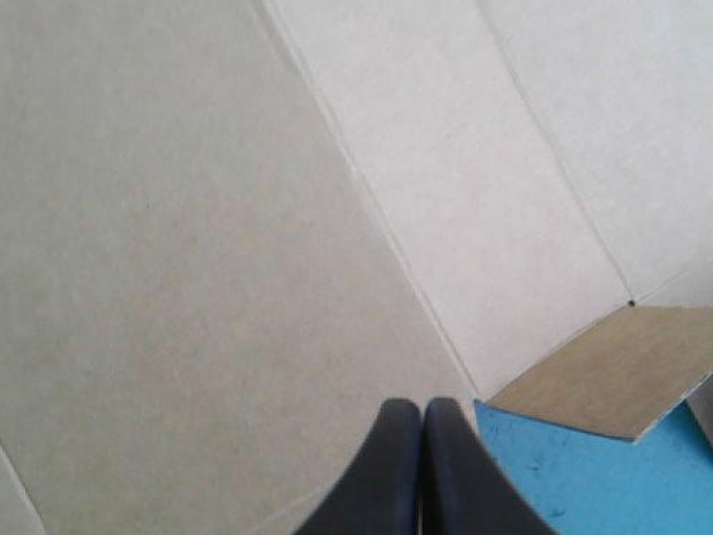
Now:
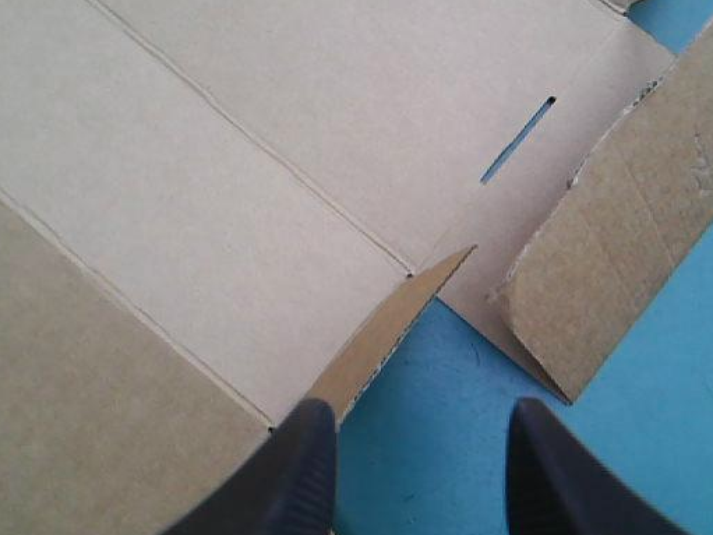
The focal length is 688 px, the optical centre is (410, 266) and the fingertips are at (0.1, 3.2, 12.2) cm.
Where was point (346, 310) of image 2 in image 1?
[568, 312]
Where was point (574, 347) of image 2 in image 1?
out of view
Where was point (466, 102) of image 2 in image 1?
out of view
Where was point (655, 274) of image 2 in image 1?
out of view
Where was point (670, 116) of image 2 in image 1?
out of view
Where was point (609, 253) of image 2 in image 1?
out of view
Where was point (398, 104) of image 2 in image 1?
[678, 130]
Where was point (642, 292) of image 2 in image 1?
out of view
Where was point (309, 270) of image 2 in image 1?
[546, 257]
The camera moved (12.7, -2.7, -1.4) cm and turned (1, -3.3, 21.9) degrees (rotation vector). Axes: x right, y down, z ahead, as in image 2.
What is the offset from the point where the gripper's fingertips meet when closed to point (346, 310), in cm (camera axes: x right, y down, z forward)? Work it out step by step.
Same point in image 1: (568, 312)
Lens distortion: small
Corrected for the turn = (568, 312) rotated by (-1, 3.3, -21.9) degrees = (618, 254)
Parallax in x = 618 - 346 = 272 px
Pixels from centre = 618 - 410 = 208 px
Depth = (focal length · move right - pixels from centre · move ahead) / parallax = (688 · 12.7 - 208 · (-1.4)) / 272 = (8737.6 - (-291.2)) / 272 = 9028.8 / 272 = 33.2 cm
Right of the camera = (x - centre x) · depth / focal length = (346 - 410) · 33.2 / 688 = -3.1 cm
Down from the camera = (y - centre y) · depth / focal length = (310 - 266) · 33.2 / 688 = 2.1 cm
Offset = (right, down, depth) - fingertips = (-3.1, 2.1, 33.2) - (0.1, 3.2, 12.2) = (-3.2, -1.1, 21.0) cm
Between the fingers? no
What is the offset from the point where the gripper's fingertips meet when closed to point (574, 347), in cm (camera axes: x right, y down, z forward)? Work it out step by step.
Same point in image 1: out of view, so can't triangulate
Depth ≈ 31.8 cm
Right of the camera = (x - centre x) · depth / focal length = (574 - 410) · 31.8 / 688 = 7.6 cm
Down from the camera = (y - centre y) · depth / focal length = (347 - 266) · 31.8 / 688 = 3.7 cm
Offset = (right, down, depth) - fingertips = (7.6, 3.7, 31.8) - (0.1, 3.2, 12.2) = (7.5, 0.5, 19.6) cm
Between the fingers? no
